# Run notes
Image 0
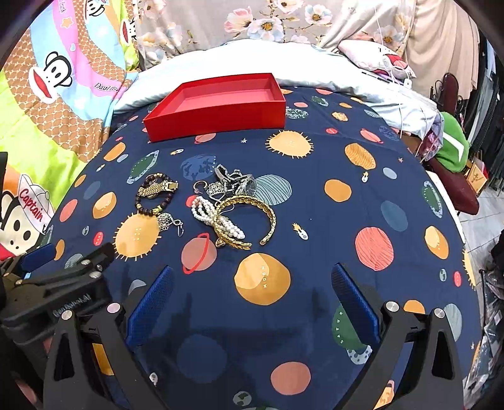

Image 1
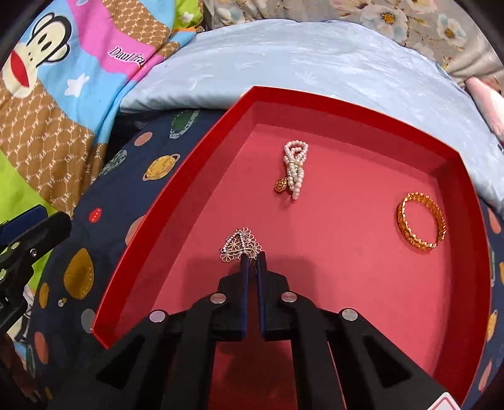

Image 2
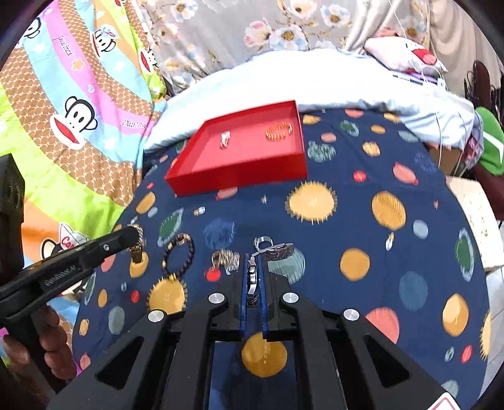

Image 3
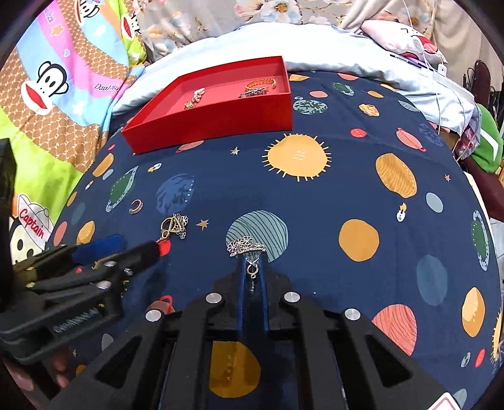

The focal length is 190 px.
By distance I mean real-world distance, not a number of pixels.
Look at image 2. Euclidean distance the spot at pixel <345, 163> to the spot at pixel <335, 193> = 7.1 cm.
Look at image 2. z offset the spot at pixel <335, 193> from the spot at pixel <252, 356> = 9.5 cm.
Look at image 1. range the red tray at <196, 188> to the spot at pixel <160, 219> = 3.8 cm.
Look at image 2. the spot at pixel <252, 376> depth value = 14.1 cm.
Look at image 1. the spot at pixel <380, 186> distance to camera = 15.0 cm.
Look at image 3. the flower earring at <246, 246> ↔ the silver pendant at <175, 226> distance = 7.2 cm.
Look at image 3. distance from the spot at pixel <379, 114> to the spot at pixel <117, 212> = 38.4 cm.
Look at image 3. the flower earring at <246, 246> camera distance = 14.8 cm.
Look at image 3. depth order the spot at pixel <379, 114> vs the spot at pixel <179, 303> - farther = The spot at pixel <379, 114>.
